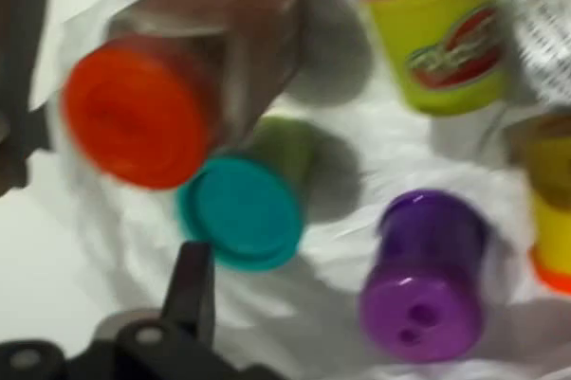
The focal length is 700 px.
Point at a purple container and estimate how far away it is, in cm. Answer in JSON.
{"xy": [422, 312], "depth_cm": 26.1}
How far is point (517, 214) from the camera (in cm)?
28.1
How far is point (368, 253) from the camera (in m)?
0.32
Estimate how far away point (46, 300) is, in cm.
42.1
